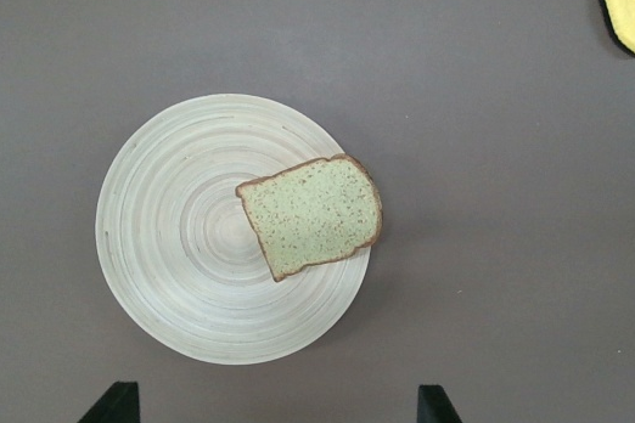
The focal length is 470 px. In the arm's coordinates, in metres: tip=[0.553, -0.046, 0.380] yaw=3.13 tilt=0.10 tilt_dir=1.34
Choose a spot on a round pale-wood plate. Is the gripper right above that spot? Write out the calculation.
Round pale-wood plate: at (183, 264)
Where the gripper would land: (307, 214)
Gap right in the picture ≈ -0.144 m
Gap up in the picture ≈ -0.061 m
Picture right, in the arm's axes = (cos(yaw), sin(yaw)) = (cos(3.13), sin(3.13)) = (-1.000, 0.012)
Picture up, in the arm's axes = (-sin(yaw), cos(yaw)) = (-0.012, -1.000)
Move = gap right · picture right + gap up · picture up = -0.144 · (-1.000, 0.012) + (-0.061) · (-0.012, -1.000) = (0.145, 0.059) m
Target = tip + move = (0.553, -0.046) + (0.145, 0.059) = (0.698, 0.013) m
Distance to move = √(0.145² + 0.059²) = 0.157 m
Lined up (within 0.02 m)? 0.157 ≥ 0.02, so no
